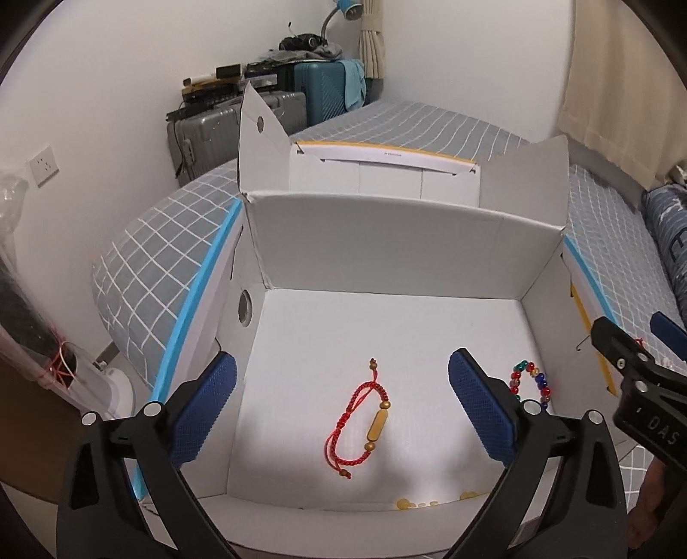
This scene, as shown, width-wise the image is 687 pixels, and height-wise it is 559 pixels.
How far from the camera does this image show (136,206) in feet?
2.165

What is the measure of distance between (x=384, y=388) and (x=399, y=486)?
0.091m

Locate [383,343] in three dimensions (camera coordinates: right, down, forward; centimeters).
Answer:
(4.2, 6.0, 25.2)

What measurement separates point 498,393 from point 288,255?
0.717 feet

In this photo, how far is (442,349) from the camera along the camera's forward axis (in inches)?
9.74

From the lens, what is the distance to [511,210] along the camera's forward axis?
0.320 meters

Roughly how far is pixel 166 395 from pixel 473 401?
13.9 cm

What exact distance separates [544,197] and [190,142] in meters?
0.797

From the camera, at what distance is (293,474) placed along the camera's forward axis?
0.167m

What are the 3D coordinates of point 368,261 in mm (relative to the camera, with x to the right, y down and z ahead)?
(26, -20, 257)

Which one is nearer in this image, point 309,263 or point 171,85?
point 309,263

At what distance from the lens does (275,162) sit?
31.0cm

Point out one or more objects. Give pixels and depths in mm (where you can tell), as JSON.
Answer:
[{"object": "red braided cord bracelet", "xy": [359, 424]}, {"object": "multicoloured glass bead bracelet", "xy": [530, 383]}, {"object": "open white cardboard box", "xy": [378, 241], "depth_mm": 238}]

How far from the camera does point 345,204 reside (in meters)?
0.211

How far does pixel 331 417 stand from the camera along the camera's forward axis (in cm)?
20.2

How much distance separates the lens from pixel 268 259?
0.847 ft

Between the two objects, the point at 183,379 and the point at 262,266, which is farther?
the point at 262,266

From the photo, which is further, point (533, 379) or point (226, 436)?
point (533, 379)
